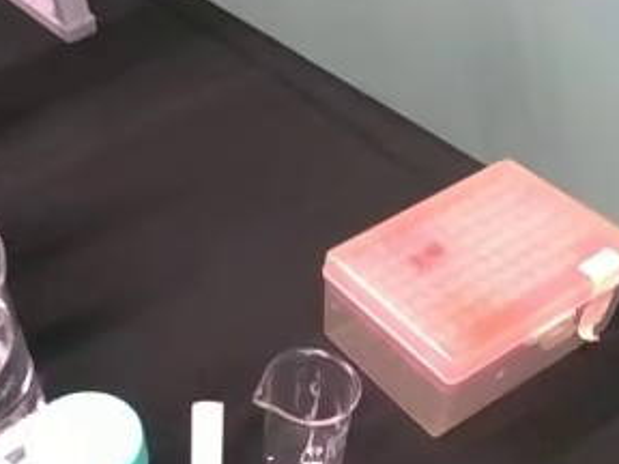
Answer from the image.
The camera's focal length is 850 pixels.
What's the distance to the surface at (164, 5) from the camera position? I need it in inches. Reply in plain English. Answer: Close to 26.5 inches.
Tell me which of the surface at (166, 430) and the surface at (9, 426) sits nearer to the lens. Reply in plain English. Answer: The surface at (9, 426) is closer.
distance from camera to the surface at (155, 396)? I need it in inches. Reply in plain English. Answer: That's 15.5 inches.
